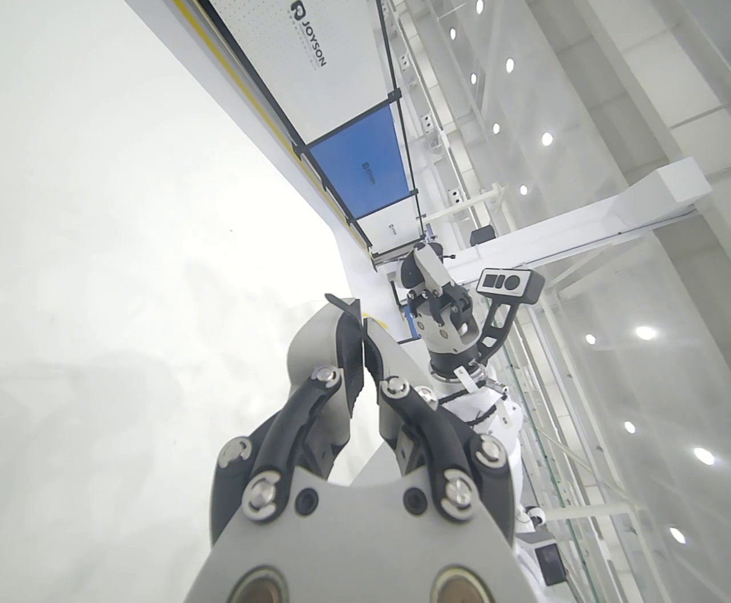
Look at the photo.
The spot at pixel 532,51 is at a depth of 3.74 m.
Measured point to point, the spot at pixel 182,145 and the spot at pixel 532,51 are 5.85 m apart.
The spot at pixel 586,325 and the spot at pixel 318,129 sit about 5.03 m from each other.
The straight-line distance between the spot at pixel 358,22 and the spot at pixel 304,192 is 1.12 m.
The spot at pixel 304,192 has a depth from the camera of 2.27 m.
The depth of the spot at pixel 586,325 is 4.34 m.
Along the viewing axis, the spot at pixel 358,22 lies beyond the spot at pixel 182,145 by 1.25 m.
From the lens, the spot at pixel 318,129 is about 2.15 m away.
